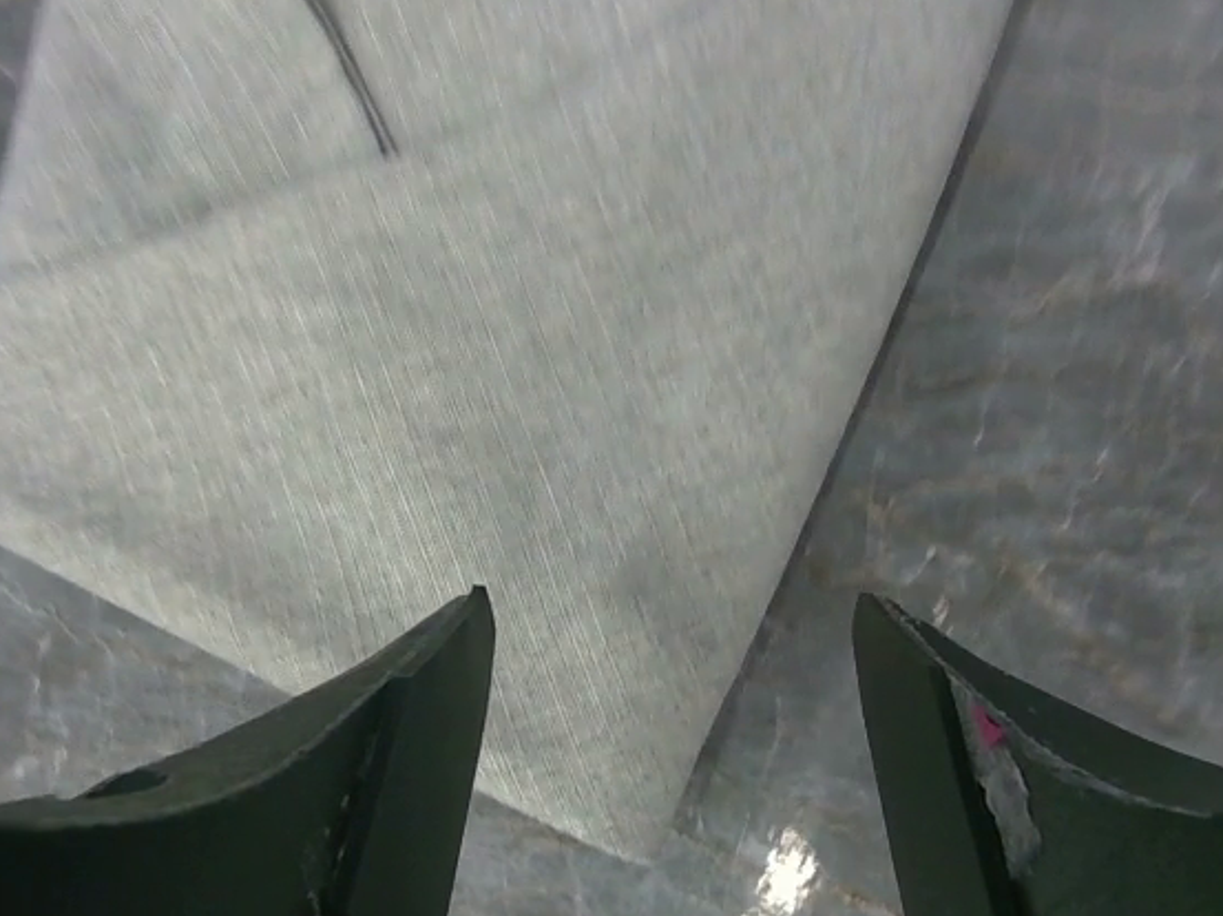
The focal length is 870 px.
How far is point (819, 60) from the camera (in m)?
0.20
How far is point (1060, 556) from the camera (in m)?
0.20
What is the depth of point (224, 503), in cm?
20.2
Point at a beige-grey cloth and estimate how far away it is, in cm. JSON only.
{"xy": [312, 383], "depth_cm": 20.4}
